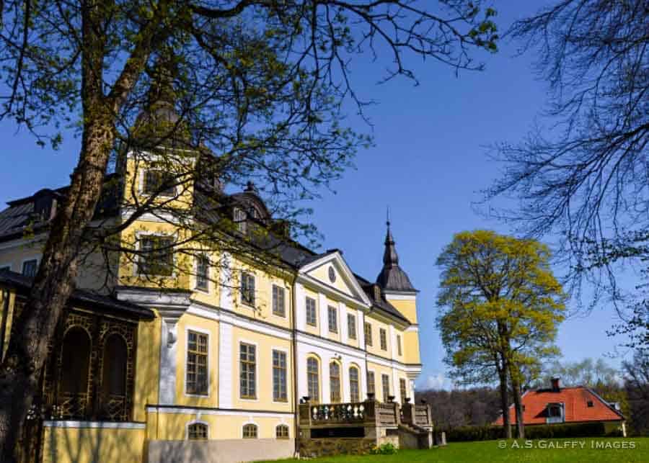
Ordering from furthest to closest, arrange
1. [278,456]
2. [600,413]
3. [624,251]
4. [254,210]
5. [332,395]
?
[600,413], [332,395], [278,456], [254,210], [624,251]

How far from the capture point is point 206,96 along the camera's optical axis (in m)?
7.55

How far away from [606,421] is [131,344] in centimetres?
3822

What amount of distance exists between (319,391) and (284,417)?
3107mm

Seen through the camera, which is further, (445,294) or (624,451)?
(445,294)

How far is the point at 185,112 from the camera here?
24.5ft

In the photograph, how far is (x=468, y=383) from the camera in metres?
29.0

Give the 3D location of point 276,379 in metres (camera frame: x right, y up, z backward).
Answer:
(-1.81, -5.58, -22.45)

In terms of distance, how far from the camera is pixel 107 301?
14.9m

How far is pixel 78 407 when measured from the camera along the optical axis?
571 inches

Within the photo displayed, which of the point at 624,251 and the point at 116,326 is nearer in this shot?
the point at 624,251

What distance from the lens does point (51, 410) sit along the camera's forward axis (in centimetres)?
1314

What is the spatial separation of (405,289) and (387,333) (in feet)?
15.7

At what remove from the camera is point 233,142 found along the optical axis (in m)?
7.71

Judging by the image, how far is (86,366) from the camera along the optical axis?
674 inches

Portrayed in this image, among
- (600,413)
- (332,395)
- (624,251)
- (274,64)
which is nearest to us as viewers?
(624,251)

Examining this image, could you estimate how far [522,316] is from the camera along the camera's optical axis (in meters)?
28.9

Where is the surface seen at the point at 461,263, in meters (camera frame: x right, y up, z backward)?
(7.06, -1.67, -30.59)

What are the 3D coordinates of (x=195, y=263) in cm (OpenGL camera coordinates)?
(-417, -102, -1917)

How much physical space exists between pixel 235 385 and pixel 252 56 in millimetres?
14305

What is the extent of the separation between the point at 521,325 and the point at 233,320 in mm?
15273

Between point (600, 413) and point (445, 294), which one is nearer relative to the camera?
point (445, 294)

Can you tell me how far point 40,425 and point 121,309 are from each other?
3.51 meters
